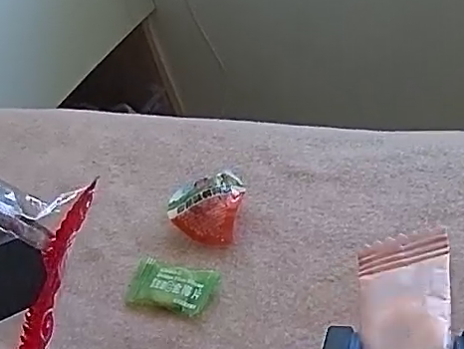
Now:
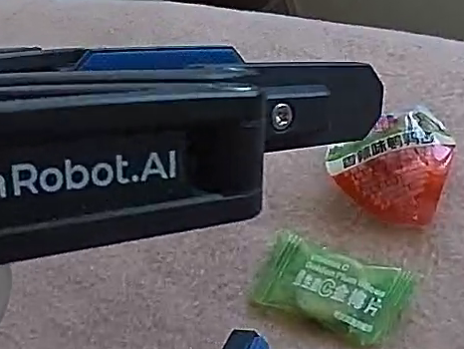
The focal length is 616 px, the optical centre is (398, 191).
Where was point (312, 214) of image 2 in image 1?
[162, 246]
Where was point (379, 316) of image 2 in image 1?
[200, 299]
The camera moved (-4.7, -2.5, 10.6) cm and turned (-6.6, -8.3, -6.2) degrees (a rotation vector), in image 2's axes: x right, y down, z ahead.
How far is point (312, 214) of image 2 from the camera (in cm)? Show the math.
Same point in image 1: (162, 246)
Lens distortion: too large to triangulate
Depth by eye ≈ 19.6 cm
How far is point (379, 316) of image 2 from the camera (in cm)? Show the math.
Same point in image 1: (200, 299)
Lens distortion: too large to triangulate
Depth by eye ≈ 16.5 cm
